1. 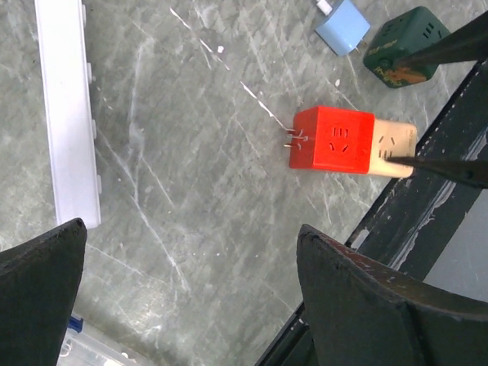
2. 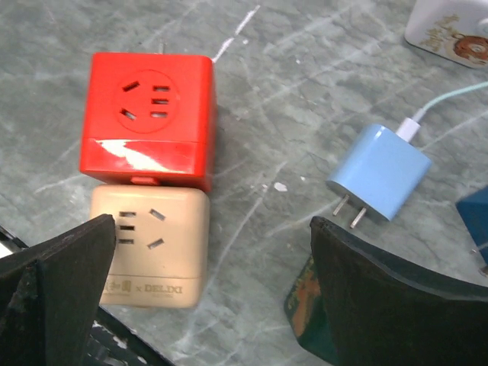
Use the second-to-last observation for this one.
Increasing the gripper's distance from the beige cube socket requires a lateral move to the left.
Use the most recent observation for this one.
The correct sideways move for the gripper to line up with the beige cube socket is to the left.
